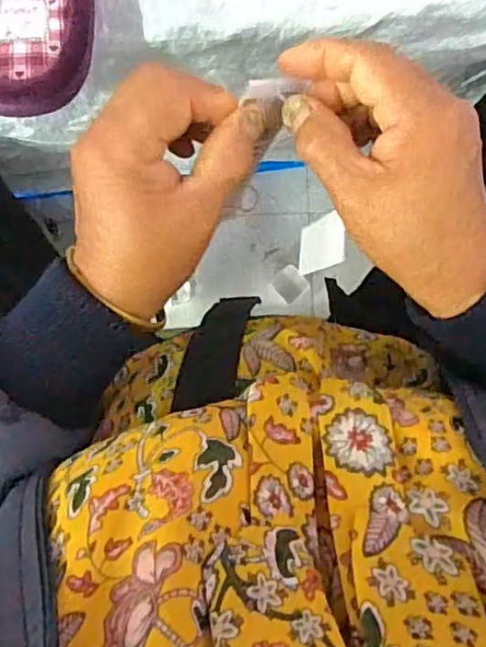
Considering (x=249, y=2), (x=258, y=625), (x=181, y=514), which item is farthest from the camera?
(x=249, y=2)

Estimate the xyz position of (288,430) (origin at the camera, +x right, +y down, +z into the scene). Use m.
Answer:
(0.017, 0.042, 0.261)

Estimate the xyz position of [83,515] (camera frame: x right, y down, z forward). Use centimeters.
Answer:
(-5.8, 6.8, 22.9)

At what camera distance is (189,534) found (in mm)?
210

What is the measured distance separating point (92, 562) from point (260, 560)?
5.5cm

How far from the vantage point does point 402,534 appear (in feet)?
0.712

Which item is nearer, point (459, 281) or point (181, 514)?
point (181, 514)

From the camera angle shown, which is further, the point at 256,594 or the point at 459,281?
the point at 459,281

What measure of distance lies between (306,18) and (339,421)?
224 mm

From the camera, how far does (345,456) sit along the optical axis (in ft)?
0.819

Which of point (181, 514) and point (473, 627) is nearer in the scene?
point (473, 627)

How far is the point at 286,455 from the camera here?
251mm

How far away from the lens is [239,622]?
186 mm

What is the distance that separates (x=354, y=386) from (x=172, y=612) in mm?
131

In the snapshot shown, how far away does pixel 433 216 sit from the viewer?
10.49 inches

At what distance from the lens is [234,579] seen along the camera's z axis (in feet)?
0.651

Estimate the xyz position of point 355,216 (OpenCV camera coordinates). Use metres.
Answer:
(0.050, -0.049, 0.281)

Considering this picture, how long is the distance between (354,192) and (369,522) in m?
0.136

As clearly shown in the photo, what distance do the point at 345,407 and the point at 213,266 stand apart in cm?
61.7

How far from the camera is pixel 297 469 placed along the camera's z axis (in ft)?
0.814

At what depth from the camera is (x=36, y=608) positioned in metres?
0.198

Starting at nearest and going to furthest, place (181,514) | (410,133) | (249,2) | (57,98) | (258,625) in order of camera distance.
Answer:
(258,625) < (181,514) < (410,133) < (57,98) < (249,2)
